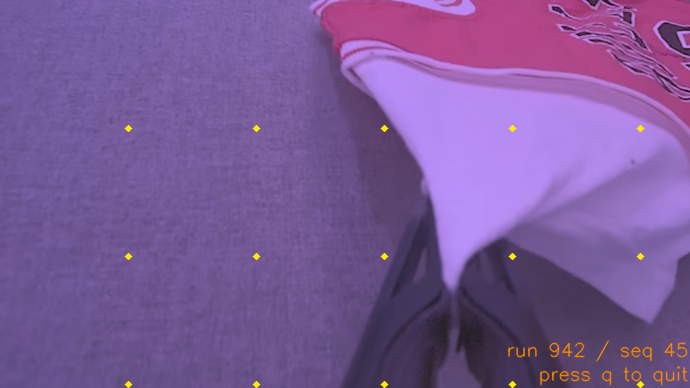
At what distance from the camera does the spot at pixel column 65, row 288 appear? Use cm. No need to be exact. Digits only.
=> 16
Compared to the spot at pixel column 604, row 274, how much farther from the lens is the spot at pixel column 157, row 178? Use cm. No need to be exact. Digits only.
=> 4
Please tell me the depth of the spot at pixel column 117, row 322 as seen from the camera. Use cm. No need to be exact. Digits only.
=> 15
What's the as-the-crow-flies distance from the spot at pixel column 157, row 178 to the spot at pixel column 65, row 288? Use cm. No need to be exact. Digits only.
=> 4
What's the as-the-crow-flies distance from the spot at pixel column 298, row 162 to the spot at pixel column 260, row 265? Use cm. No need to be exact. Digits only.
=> 4
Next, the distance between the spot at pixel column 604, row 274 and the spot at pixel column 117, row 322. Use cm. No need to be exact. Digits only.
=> 13
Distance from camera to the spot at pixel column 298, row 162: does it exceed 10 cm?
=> Yes.
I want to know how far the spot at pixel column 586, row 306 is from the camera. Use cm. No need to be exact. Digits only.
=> 17
